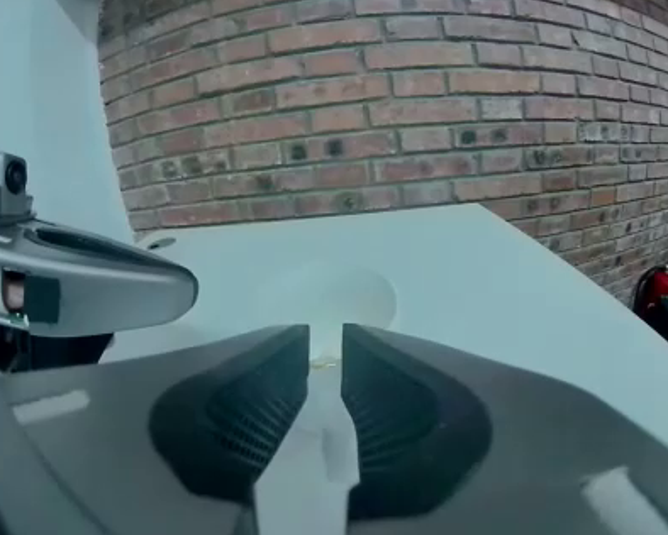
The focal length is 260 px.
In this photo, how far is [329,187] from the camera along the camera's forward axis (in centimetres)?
53.2

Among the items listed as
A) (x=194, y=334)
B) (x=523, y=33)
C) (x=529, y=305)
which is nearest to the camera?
(x=529, y=305)

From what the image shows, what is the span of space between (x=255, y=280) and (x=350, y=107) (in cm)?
37.9

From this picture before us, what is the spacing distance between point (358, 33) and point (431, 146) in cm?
28.2

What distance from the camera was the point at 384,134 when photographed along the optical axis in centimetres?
47.3

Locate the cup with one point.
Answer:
(326, 292)

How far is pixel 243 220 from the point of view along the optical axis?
57.8cm

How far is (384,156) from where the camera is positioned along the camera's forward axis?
0.49 m

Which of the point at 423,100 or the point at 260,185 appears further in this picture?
the point at 260,185

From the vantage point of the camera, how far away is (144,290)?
99mm

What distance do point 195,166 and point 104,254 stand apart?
1.729ft

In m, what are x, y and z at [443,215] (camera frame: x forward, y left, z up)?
(0.489, -0.222, 0.098)

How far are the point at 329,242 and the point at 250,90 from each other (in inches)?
14.22

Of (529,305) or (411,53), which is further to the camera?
(411,53)

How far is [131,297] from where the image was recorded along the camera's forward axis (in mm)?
95

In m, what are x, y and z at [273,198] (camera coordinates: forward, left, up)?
(0.549, 0.136, 0.151)

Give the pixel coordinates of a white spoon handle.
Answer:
[295, 490]

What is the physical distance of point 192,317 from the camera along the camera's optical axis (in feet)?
1.00

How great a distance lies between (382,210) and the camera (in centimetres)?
55.5
